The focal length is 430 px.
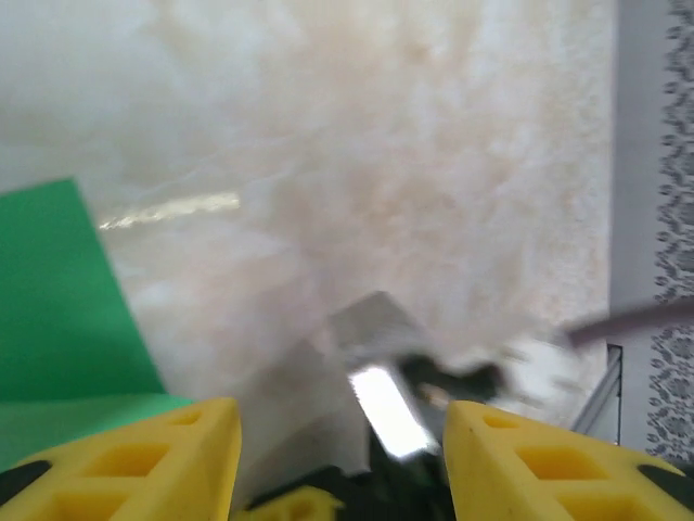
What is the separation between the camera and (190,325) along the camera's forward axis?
14.0cm

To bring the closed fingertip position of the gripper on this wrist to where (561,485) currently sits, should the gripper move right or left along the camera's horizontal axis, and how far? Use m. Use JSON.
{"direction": "right", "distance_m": 0.030}

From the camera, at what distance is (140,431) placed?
0.244 ft

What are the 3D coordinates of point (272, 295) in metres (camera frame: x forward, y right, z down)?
(0.163, -0.026, 0.012)

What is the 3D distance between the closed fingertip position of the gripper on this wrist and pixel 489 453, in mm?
35

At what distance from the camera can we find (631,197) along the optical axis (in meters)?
0.535

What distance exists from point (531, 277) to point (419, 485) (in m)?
0.253

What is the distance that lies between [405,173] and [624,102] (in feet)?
1.471

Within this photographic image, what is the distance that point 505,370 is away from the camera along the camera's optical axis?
10.5cm

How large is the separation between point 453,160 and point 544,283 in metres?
0.183

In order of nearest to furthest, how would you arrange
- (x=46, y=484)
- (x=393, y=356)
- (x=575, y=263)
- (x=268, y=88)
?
(x=46, y=484), (x=393, y=356), (x=268, y=88), (x=575, y=263)

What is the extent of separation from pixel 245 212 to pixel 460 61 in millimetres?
168

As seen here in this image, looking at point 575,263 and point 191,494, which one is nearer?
point 191,494

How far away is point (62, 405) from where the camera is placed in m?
0.115

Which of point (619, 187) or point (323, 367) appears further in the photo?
point (619, 187)

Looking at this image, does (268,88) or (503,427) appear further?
(268,88)

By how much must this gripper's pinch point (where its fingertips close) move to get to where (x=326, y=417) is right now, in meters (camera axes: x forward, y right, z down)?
(0.096, -0.007, 0.034)

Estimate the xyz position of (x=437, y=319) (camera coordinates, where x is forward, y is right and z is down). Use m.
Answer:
(0.248, 0.057, 0.032)

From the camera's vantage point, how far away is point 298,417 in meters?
0.178

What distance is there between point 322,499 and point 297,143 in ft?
0.415

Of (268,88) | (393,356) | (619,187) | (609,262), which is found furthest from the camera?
(609,262)

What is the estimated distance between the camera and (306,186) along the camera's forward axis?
17.0 centimetres

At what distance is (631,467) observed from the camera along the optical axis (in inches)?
2.48

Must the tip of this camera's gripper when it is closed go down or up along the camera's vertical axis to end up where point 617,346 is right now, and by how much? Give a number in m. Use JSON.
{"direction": "down", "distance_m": 0.083}

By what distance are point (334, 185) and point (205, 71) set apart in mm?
67

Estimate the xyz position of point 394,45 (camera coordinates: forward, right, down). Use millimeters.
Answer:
(200, 26, -103)

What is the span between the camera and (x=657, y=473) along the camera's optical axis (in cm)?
6.2
